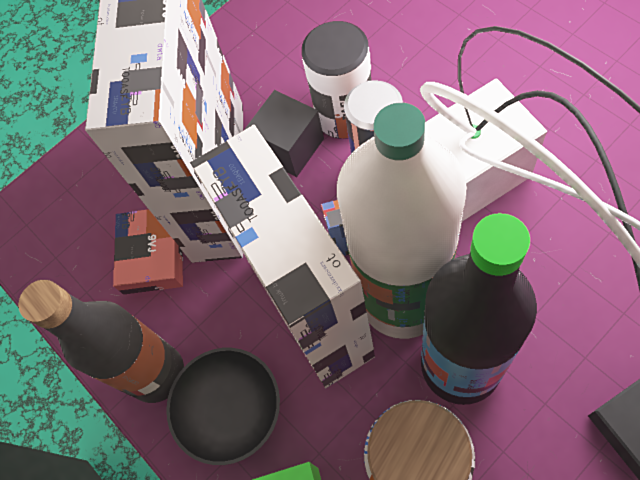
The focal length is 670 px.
- Determine the additional camera distance of the bowl located at (223, 406) over the box located at (289, 253). In mm, please. Use a full sentence.
- The depth of the bowl located at (223, 406) minus the depth of the box located at (289, 253) comes out to 179 mm.
- From where this photo was taken, how far away is the spot at pixel (438, 129)? In mm, please. Use a full sentence.
- The spot at pixel (438, 129) appears at a camera distance of 637 mm.
- The bottle located at (478, 313) is less than 280 mm from camera, true? Yes or no?
- No
- Can you estimate how far the spot at pixel (438, 129) is from the box located at (289, 253)? In mm, please. Use a full sentence.
- The spot at pixel (438, 129) lies at a distance from the box located at (289, 253) of about 245 mm.
